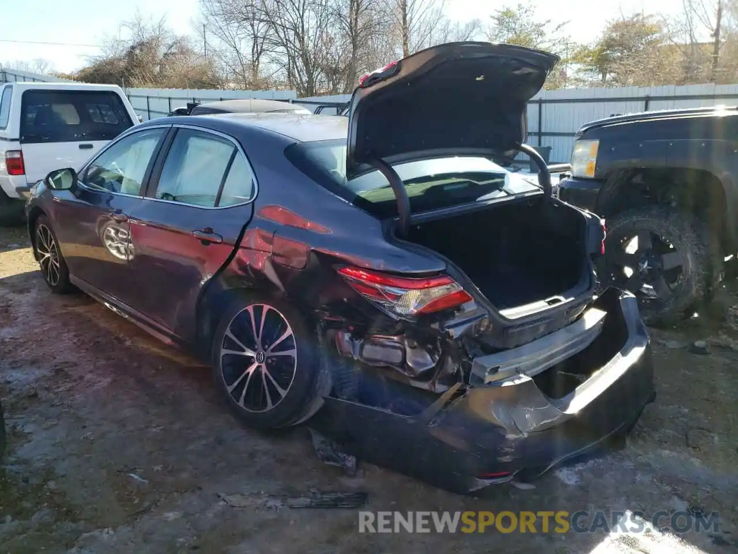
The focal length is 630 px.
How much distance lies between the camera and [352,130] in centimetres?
280

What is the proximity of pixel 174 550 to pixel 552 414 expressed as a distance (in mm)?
1579

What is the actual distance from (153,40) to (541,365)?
122ft

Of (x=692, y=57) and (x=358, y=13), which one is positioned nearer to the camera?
(x=692, y=57)

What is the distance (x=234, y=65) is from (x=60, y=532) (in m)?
31.5

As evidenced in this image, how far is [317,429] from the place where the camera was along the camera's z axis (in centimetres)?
297

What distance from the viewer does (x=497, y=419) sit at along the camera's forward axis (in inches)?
93.3

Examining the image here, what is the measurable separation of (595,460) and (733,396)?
125 cm

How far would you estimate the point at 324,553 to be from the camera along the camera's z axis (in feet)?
8.15

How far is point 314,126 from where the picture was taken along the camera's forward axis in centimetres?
360

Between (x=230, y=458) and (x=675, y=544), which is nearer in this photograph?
(x=675, y=544)

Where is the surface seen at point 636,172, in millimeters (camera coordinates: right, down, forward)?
(2005, -785, 4746)

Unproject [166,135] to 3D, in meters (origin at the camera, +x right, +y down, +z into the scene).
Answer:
(-1.27, -0.89, 3.96)

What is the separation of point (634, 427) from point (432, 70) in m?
2.12

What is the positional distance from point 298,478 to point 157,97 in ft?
75.6

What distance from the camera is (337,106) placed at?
1538 centimetres

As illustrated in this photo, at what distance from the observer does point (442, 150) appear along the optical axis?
3.16 metres

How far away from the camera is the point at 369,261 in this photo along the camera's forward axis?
8.50 ft

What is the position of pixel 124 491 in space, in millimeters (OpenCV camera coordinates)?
(-1111, 972, 2871)

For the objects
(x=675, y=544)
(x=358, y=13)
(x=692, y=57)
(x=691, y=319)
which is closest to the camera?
(x=675, y=544)

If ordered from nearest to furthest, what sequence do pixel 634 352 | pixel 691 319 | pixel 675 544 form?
pixel 675 544, pixel 634 352, pixel 691 319

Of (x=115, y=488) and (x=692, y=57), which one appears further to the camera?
(x=692, y=57)

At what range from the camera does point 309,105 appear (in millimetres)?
18250
